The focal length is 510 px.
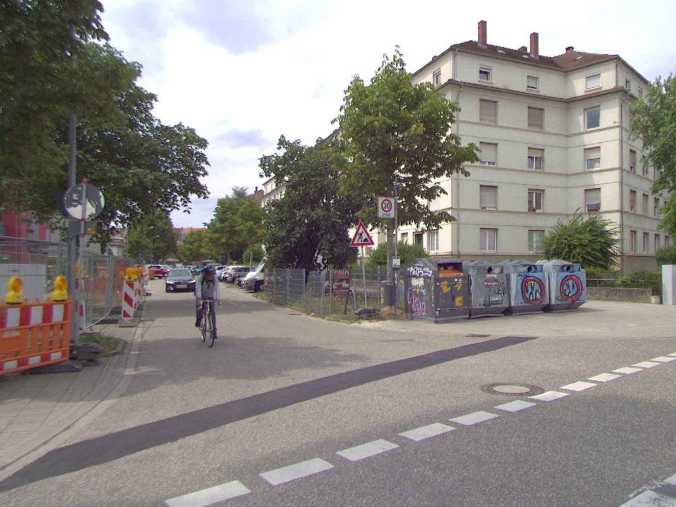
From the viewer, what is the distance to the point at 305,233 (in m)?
22.7

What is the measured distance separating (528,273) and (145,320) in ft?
39.3

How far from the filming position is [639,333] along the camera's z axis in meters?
10.8

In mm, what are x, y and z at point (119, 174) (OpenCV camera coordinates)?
(-7789, -2718, 18529)

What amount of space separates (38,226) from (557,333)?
4708cm

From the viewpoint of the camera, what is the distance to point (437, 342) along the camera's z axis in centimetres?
1010

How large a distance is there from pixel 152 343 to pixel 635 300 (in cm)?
1663

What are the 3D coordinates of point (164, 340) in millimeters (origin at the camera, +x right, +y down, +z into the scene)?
(-3906, 1880, 11635)

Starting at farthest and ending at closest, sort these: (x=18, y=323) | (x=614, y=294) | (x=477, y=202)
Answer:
(x=477, y=202)
(x=614, y=294)
(x=18, y=323)

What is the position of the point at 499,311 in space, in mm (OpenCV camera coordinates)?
(4890, 1679, 15079)

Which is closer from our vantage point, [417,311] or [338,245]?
[417,311]

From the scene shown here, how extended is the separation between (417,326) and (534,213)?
2722 cm

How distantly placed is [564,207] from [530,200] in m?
3.82

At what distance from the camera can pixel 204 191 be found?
940 inches

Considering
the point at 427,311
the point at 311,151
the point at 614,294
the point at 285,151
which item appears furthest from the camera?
the point at 311,151

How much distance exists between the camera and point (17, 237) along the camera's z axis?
842 cm

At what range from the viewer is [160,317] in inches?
684

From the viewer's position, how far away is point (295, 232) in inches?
929

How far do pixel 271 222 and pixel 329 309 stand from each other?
29.2 feet

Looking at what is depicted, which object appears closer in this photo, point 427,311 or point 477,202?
point 427,311

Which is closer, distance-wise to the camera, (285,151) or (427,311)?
(427,311)

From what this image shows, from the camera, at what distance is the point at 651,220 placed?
40.0 m

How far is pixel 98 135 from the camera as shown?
19.1 meters
